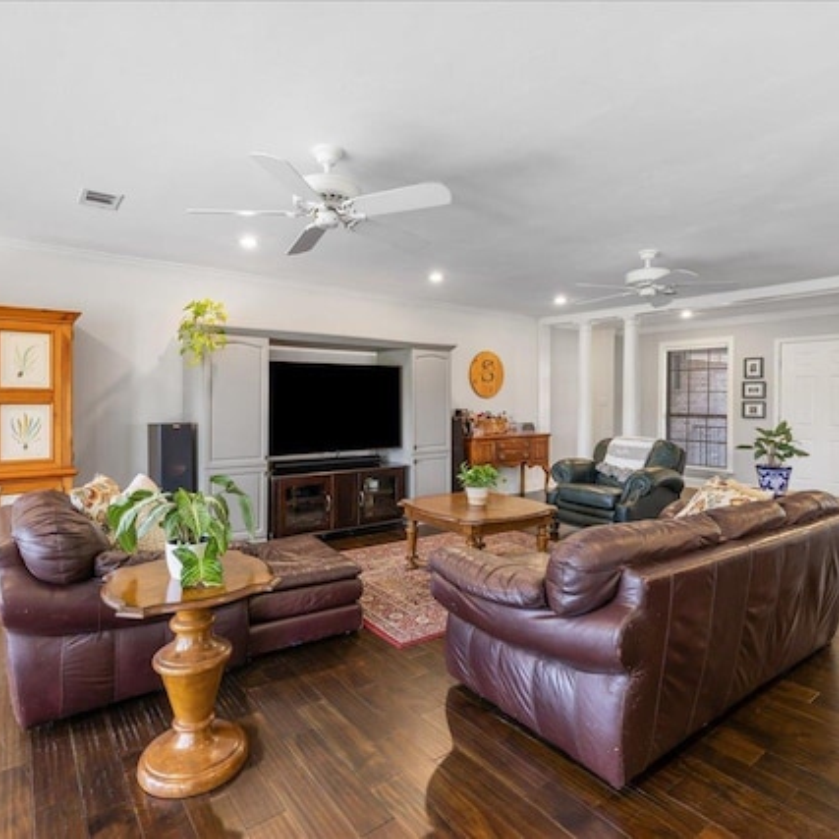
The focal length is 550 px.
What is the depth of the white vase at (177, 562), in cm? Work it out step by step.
Edges: (164, 553), (204, 553)
Physical size ≈ 14.4 cm
Apparent size = 204 - 164 = 40 px
Depth = focal length * physical size / apparent size = 550 * 14.4 / 40 = 198.0 cm
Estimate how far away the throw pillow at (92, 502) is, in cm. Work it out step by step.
Edges: (111, 478), (81, 512)
Physical size ≈ 25.0 cm
Apparent size = sqrt((111 - 81)^2 + (512 - 478)^2) = 45 px
Depth = focal length * physical size / apparent size = 550 * 25.0 / 45 = 305.6 cm
